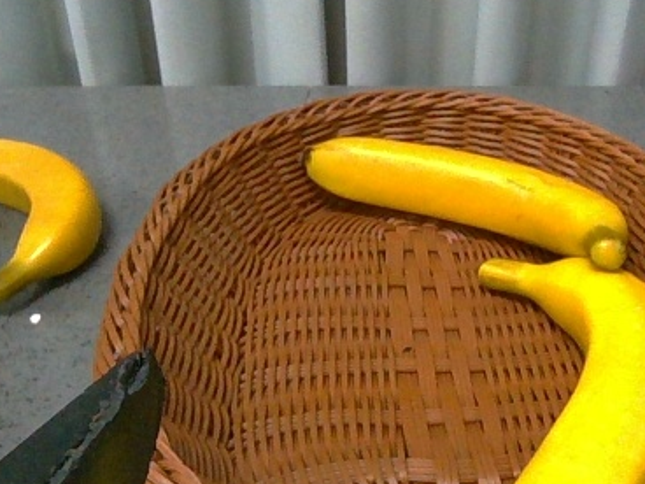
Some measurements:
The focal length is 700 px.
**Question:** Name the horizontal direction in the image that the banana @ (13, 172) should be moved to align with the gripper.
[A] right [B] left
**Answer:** A

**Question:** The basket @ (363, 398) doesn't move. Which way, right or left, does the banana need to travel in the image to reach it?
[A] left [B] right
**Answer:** B

